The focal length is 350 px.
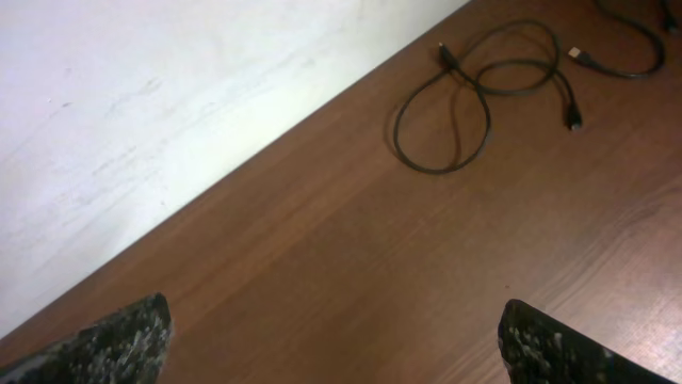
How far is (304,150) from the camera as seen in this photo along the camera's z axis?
1.709 ft

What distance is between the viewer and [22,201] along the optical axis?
0.330 m

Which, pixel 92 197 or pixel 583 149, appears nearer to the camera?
pixel 92 197

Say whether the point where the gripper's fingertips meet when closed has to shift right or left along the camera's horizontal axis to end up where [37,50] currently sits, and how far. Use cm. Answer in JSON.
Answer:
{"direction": "left", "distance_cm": 22.2}

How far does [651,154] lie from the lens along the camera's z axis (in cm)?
47.3

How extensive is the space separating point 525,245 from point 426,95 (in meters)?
0.263

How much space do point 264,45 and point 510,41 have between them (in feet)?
1.377

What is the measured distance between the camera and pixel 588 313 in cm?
40.3

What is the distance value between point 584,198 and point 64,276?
0.689 meters

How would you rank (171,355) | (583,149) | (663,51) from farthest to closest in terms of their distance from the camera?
1. (663,51)
2. (583,149)
3. (171,355)

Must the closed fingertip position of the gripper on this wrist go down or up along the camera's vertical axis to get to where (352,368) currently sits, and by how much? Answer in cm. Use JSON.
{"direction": "down", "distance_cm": 17.1}

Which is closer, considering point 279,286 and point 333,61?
point 279,286

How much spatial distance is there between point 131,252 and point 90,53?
11.71 inches

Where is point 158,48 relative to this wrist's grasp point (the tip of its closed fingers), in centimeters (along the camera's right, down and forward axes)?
(-16.5, -16.4, 21.4)

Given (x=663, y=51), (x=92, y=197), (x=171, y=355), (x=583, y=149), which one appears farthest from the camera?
(x=663, y=51)

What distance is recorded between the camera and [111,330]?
0.231 feet

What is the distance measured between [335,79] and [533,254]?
0.364 meters

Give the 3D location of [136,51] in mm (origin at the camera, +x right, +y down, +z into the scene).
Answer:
(-178, -123, 299)

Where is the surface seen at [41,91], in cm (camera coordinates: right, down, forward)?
(-23.8, -8.0, 27.2)

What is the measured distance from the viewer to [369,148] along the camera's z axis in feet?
1.685

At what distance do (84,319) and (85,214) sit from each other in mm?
159

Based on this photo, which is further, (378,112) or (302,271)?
(378,112)

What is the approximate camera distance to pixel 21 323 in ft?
1.485

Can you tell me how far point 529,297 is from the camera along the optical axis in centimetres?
41.5

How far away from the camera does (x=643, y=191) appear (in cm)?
45.4

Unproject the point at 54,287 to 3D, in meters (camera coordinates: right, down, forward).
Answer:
(-0.373, 0.123, 0.446)

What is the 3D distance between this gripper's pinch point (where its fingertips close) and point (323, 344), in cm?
35.3
